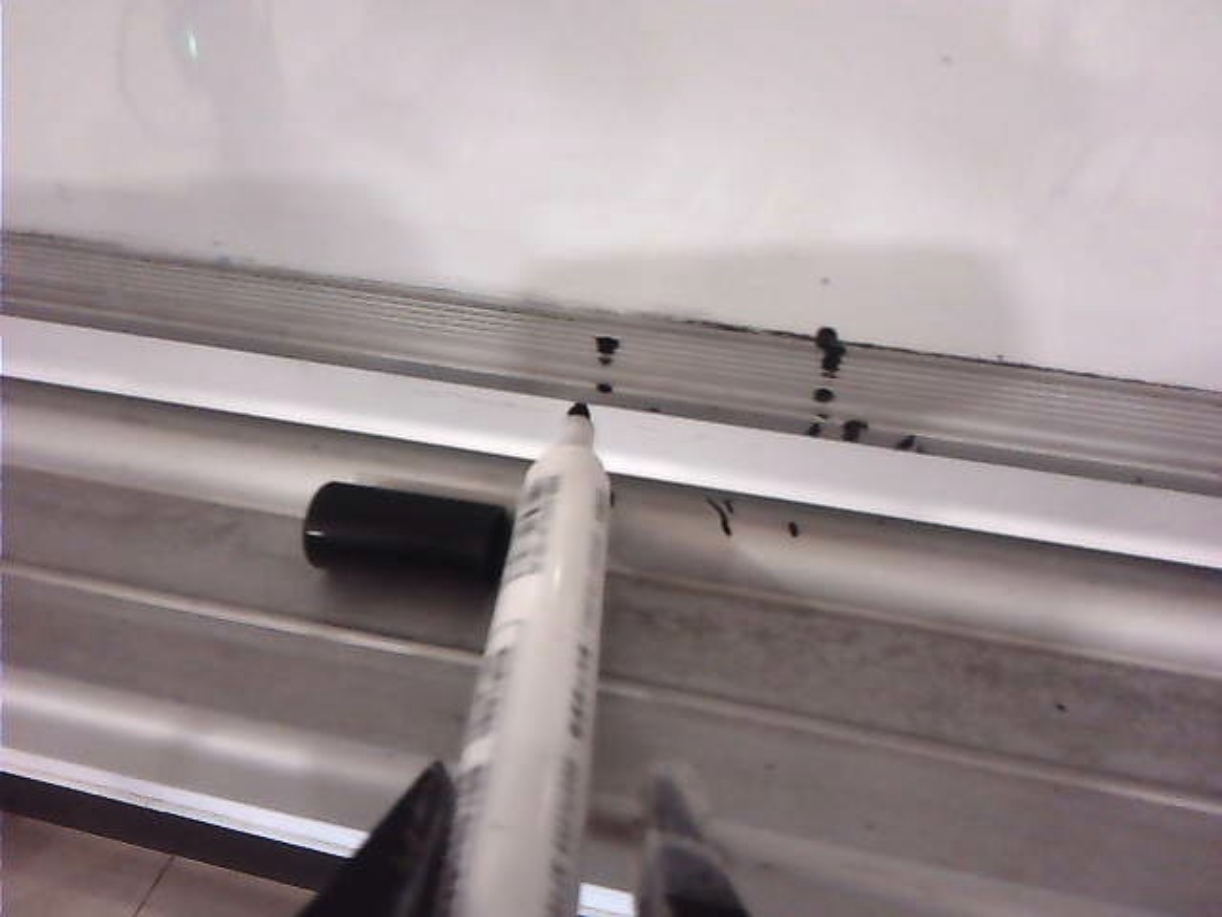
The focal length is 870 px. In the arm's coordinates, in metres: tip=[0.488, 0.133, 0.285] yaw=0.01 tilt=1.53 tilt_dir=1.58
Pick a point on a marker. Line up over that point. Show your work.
Marker: pixel (539, 660)
Going straight down, the gripper lands at: (540, 793)
Offset right in the picture ≈ 0.000 m
Offset up in the picture ≈ 0.008 m
Picture right, in the arm's axes = (cos(yaw), sin(yaw)) = (cos(0.01), sin(0.01)) = (1.000, 0.010)
Picture up, in the arm's axes = (-sin(yaw), cos(yaw)) = (-0.010, 1.000)
Move = offset right · picture right + offset up · picture up = 0.000 · (1.000, 0.010) + 0.008 · (-0.010, 1.000) = (0.000, 0.008) m
Target = tip + move = (0.488, 0.133) + (0.000, 0.008) = (0.488, 0.141) m
Length of the move = √(0.000² + 0.008²) = 0.008 m
Lined up before the move (within 0.02 m)? 0.008 < 0.02, so yes
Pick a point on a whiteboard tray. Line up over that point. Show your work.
Whiteboard tray: pixel (917, 633)
Going straight down, the gripper lands at: (540, 793)
Offset right in the picture ≈ 0.054 m
Offset up in the picture ≈ 0.041 m
Picture right, in the arm's axes = (cos(yaw), sin(yaw)) = (cos(0.01), sin(0.01)) = (1.000, 0.010)
Picture up, in the arm's axes = (-sin(yaw), cos(yaw)) = (-0.010, 1.000)
Move = offset right · picture right + offset up · picture up = 0.054 · (1.000, 0.010) + 0.041 · (-0.010, 1.000) = (0.054, 0.042) m
Target = tip + move = (0.488, 0.133) + (0.054, 0.042) = (0.542, 0.175) m
Length of the move = √(0.054² + 0.042²) = 0.068 m
Lined up before the move (within 0.02 m)? 0.068 ≥ 0.02, so no
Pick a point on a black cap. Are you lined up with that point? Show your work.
Black cap: pixel (405, 526)
Going straight down, the gripper lands at: (540, 793)
Offset right in the picture ≈ -0.029 m
Offset up in the picture ≈ 0.056 m
Picture right, in the arm's axes = (cos(yaw), sin(yaw)) = (cos(0.01), sin(0.01)) = (1.000, 0.010)
Picture up, in the arm's axes = (-sin(yaw), cos(yaw)) = (-0.010, 1.000)
Move = offset right · picture right + offset up · picture up = -0.029 · (1.000, 0.010) + 0.056 · (-0.010, 1.000) = (-0.030, 0.056) m
Target = tip + move = (0.488, 0.133) + (-0.030, 0.056) = (0.458, 0.189) m
Length of the move = √((-0.030)² + 0.056²) = 0.064 m
Lined up (within 0.02 m)? 0.064 ≥ 0.02, so no
